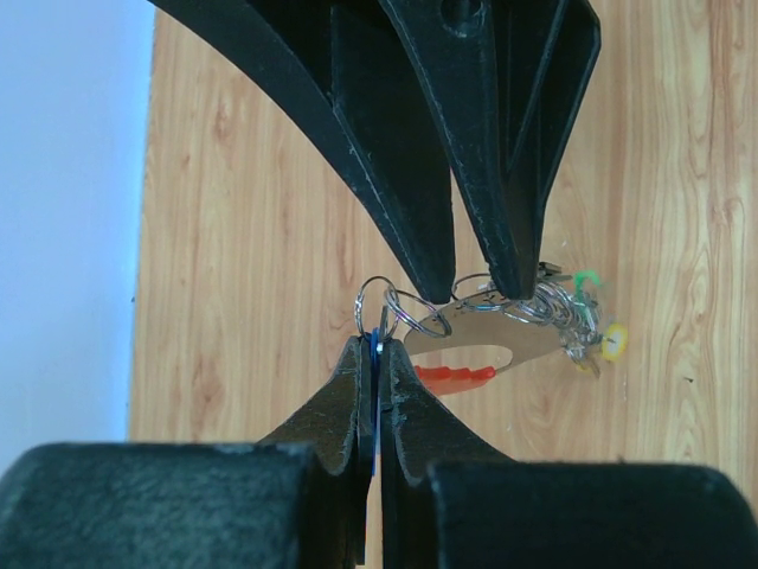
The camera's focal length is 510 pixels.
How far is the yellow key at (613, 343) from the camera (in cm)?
34.9
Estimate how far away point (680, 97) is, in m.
0.341
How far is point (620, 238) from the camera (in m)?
0.356
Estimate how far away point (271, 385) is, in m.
0.527
